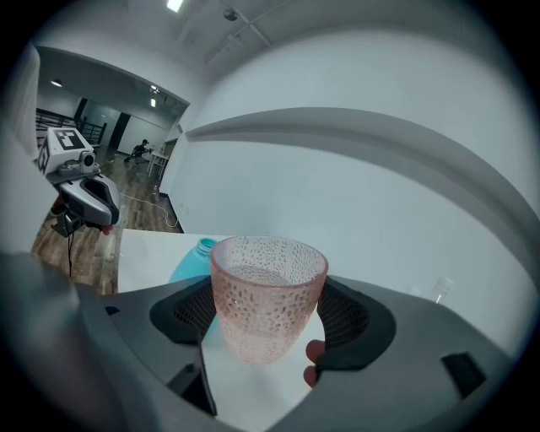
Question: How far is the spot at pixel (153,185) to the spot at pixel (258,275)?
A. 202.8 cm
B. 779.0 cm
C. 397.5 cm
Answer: C

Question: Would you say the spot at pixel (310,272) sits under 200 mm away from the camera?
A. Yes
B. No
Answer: A

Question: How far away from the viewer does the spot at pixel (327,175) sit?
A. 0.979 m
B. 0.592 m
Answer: B

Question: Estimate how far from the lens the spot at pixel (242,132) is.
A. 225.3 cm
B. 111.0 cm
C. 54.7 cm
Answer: B

